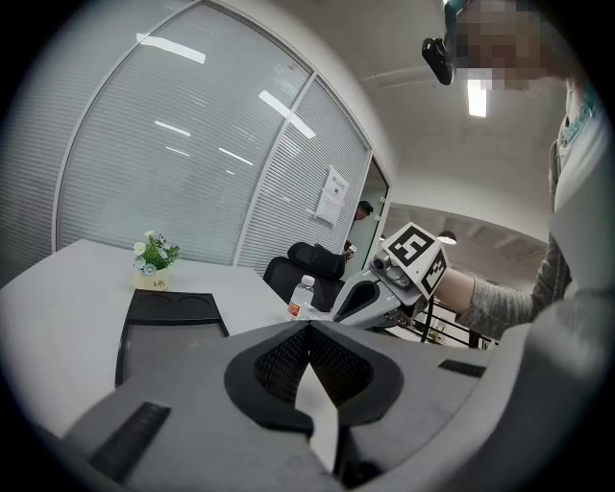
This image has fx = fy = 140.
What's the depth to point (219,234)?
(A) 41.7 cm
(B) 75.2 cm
(B)
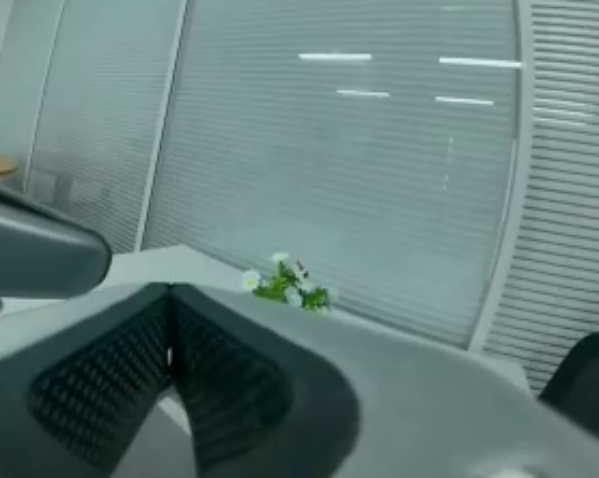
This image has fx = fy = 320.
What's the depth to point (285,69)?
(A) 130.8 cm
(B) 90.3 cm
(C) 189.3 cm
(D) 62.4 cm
(B)
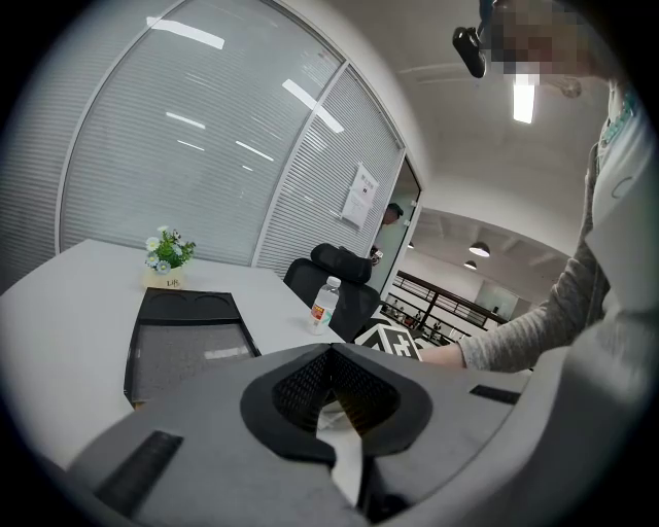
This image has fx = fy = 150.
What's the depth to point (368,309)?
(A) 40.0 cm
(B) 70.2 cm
(B)
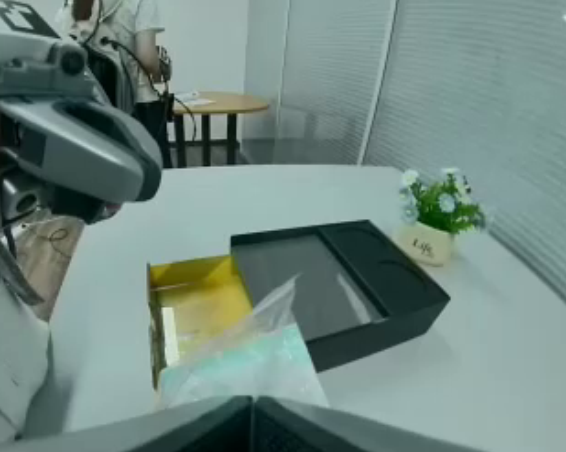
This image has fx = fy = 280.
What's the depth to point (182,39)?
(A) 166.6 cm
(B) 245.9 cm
(B)
